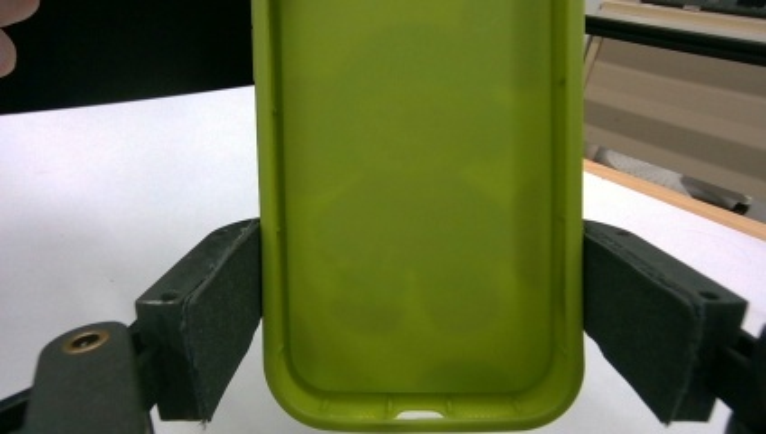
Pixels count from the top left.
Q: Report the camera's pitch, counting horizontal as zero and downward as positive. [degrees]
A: 33 degrees
